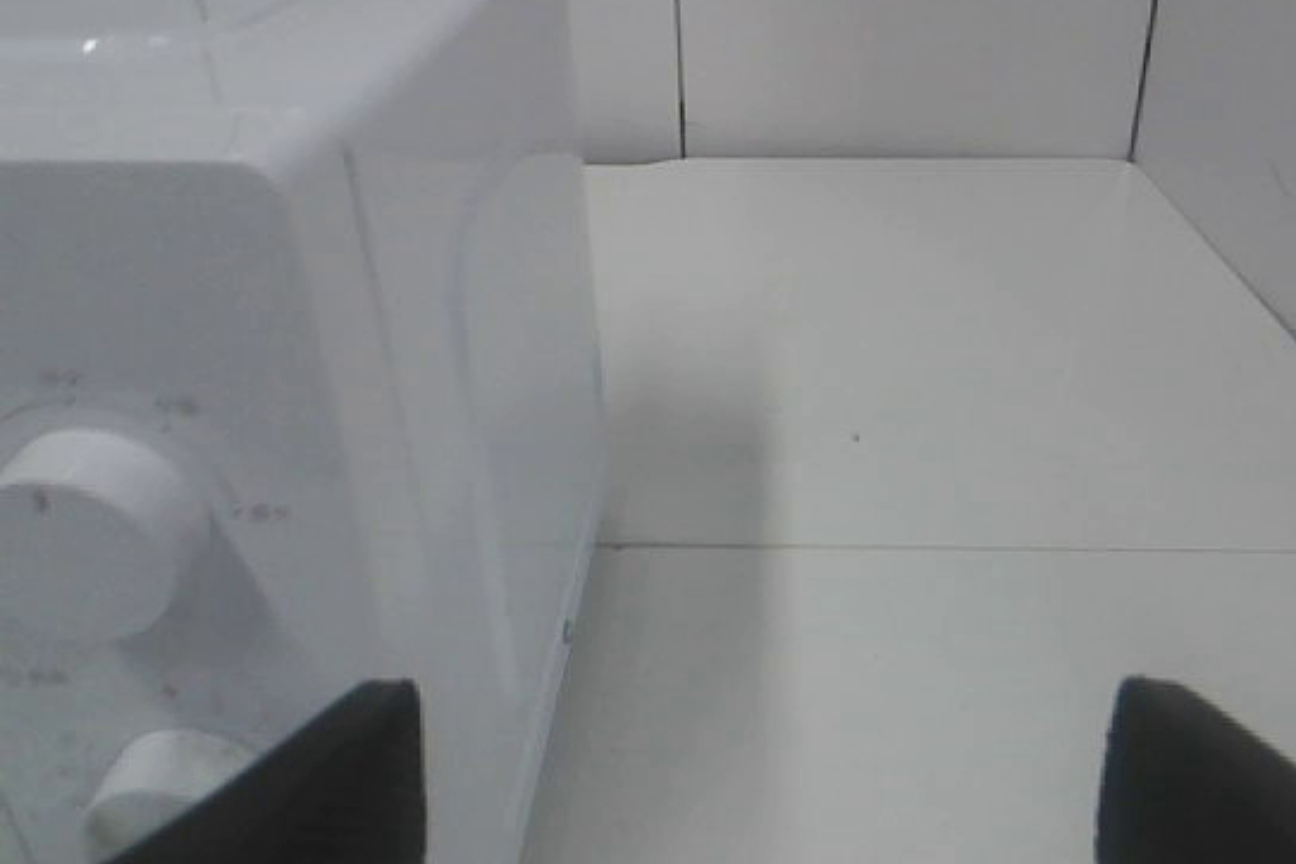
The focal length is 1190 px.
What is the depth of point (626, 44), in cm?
97.4
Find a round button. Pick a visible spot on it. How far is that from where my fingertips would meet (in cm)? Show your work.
Where the fingertips would meet: pixel (764, 763), depth ≈ 12.0 cm
Round button: pixel (103, 523), depth ≈ 20.9 cm
Ahead = object depth - fingertip depth = 20.9 - 12.0 = 8.9 cm
Right of the fingertips ≈ -11.4 cm
Down from the fingertips ≈ -1.9 cm
Straight-line distance = √(ahead² + right² + down²) = √(8.9² + (-11.4)² + (-1.9)²) = 14.6 cm
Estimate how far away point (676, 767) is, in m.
0.419
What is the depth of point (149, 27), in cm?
28.1
